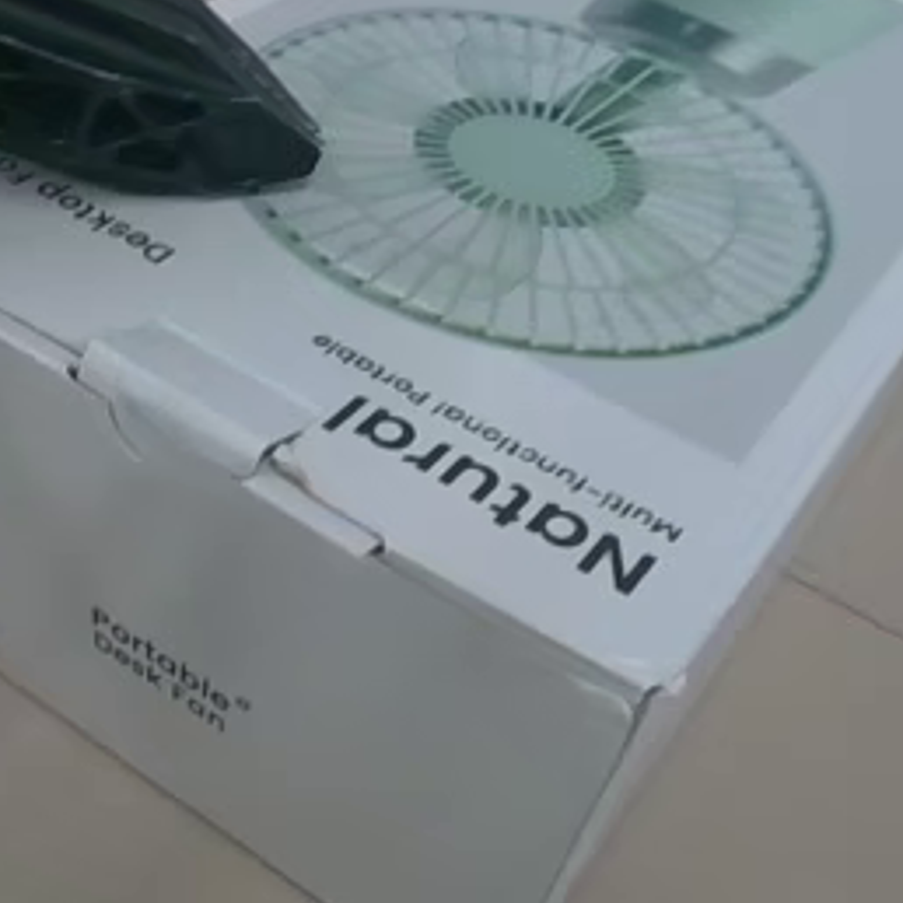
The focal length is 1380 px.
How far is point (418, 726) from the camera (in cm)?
19.0
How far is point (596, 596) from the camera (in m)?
0.174
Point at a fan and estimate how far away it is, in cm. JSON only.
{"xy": [558, 187], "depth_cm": 24.1}
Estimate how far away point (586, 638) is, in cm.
16.8
